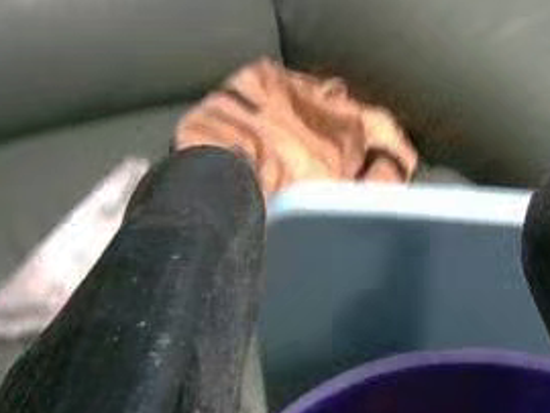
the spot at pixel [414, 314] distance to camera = 18.9 in
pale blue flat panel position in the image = [438, 285]
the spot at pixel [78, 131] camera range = 36.2 in
